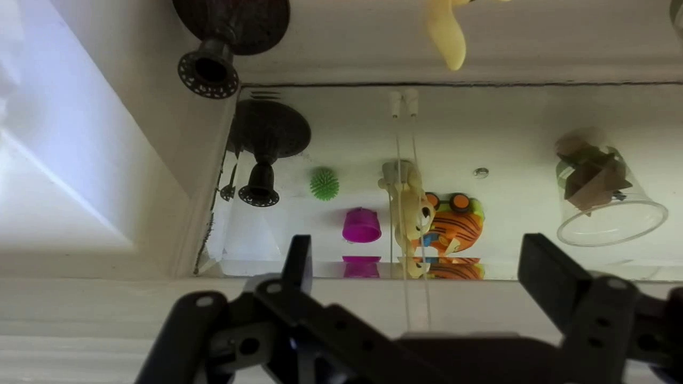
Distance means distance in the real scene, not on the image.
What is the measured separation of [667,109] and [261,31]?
398 mm

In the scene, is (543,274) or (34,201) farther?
(34,201)

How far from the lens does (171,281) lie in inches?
10.14

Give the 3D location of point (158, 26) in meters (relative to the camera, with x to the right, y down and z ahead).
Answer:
(-0.139, -0.126, 0.293)

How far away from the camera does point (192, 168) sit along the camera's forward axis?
31.3 centimetres

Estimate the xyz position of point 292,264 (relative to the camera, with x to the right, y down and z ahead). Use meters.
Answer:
(-0.017, 0.023, 0.131)

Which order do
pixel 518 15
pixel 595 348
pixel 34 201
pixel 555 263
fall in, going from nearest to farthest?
pixel 595 348
pixel 555 263
pixel 34 201
pixel 518 15

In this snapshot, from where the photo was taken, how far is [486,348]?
0.09 meters

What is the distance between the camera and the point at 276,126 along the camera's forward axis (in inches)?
16.32

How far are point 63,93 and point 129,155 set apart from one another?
0.182 ft

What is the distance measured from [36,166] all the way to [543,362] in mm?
195

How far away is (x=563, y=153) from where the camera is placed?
43.9 cm

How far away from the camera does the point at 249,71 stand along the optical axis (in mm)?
363

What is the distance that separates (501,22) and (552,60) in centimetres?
6.7

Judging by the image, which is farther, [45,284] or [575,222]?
[575,222]

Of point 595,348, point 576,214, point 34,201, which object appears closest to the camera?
point 595,348

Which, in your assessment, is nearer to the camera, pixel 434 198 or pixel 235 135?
pixel 235 135

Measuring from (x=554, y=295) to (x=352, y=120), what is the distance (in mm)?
312

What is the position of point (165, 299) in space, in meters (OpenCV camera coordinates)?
(-0.115, 0.067, 0.250)

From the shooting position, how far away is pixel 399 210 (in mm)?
439

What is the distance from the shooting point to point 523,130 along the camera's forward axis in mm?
422

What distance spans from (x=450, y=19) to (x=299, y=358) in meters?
0.17

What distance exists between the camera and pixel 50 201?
0.610ft
